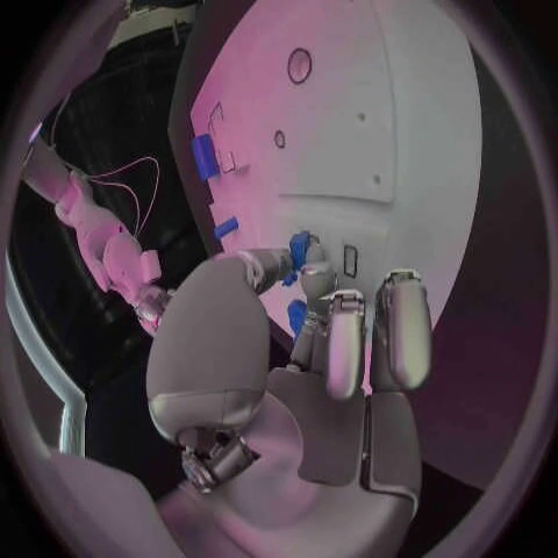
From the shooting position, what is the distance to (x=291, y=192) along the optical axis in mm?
134

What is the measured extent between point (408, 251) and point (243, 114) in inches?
6.93

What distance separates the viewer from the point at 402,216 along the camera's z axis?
0.260 ft

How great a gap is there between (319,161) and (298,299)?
0.154m

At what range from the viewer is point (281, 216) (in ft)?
0.530

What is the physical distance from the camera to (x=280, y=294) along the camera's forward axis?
0.853ft

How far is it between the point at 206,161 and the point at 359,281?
9.79 inches

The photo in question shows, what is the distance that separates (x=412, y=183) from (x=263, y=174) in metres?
0.139

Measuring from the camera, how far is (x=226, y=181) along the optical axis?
227mm

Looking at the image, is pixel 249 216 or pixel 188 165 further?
pixel 188 165

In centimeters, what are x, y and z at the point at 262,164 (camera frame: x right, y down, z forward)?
(-2.0, -9.6, 14.9)

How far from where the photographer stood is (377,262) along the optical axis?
102mm

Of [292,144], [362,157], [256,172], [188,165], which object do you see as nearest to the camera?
[362,157]

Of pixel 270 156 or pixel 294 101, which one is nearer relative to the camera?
pixel 294 101

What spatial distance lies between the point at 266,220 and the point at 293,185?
0.218 ft

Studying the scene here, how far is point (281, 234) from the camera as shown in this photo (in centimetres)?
17.4

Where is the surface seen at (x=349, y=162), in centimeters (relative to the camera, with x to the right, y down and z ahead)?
(4.3, -5.9, 8.4)

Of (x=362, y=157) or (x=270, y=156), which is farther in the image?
(x=270, y=156)

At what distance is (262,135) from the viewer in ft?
0.412

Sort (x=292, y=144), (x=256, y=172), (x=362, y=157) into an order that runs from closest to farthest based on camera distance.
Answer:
1. (x=362, y=157)
2. (x=292, y=144)
3. (x=256, y=172)

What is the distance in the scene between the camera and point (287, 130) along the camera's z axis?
10.4 centimetres

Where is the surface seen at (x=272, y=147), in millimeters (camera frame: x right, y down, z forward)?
(-8, -95, 123)

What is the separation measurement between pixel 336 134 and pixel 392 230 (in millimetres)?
62
